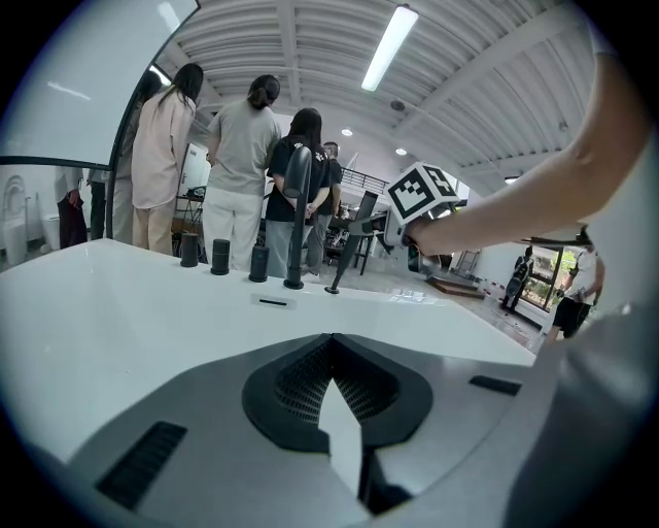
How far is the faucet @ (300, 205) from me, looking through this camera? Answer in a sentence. The distance between the lens and the faucet @ (300, 205) is 33.8 cm.
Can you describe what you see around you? I see a glossy white surface with black fixtures standing along its far edge, and my gripper jaws are in the foreground. On the right, an arm reaches in holding a device with a patterned cube on it. Several people stand beyond the surface, most with their backs to me, in a bright room with a white ceiling.
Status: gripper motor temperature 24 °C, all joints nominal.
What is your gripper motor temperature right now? 24 °C
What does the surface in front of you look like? Smooth, glossy and white
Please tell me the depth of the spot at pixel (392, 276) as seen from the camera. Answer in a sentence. The depth of the spot at pixel (392, 276) is 293.0 cm.
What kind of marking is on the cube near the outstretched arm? Black-and-white square marker patterns
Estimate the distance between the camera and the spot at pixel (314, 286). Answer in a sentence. In this image, the depth of the spot at pixel (314, 286) is roughly 42.6 cm.
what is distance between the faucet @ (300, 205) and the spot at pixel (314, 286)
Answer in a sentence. The spot at pixel (314, 286) lies at a distance from the faucet @ (300, 205) of about 21.5 cm.
